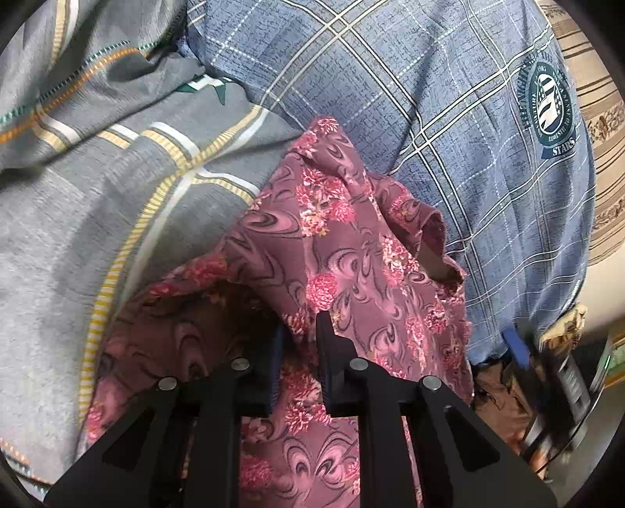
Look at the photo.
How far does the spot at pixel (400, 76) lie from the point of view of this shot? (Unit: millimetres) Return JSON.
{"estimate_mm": 180}
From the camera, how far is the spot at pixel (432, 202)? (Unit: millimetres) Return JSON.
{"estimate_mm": 252}
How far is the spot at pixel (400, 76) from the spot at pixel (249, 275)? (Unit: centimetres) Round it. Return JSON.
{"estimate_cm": 24}
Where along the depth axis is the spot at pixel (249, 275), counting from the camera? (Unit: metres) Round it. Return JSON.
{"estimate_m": 0.10}
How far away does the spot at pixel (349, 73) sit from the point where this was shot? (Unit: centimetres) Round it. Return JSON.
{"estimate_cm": 19}
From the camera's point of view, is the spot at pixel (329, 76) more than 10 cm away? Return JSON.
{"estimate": true}
